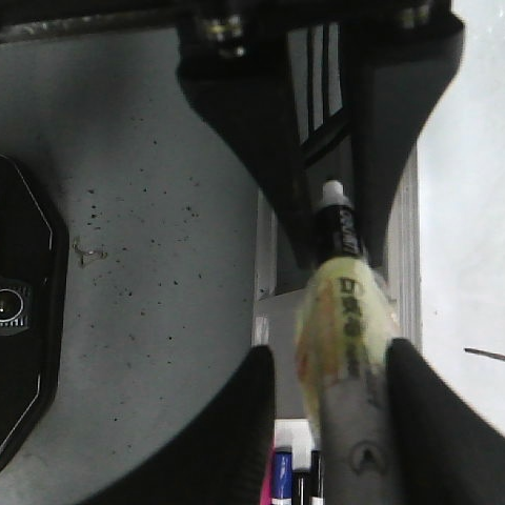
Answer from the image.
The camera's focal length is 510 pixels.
What is the Euclidean distance from the gripper fingertips to the marker at (282, 472)? Around 310 millimeters
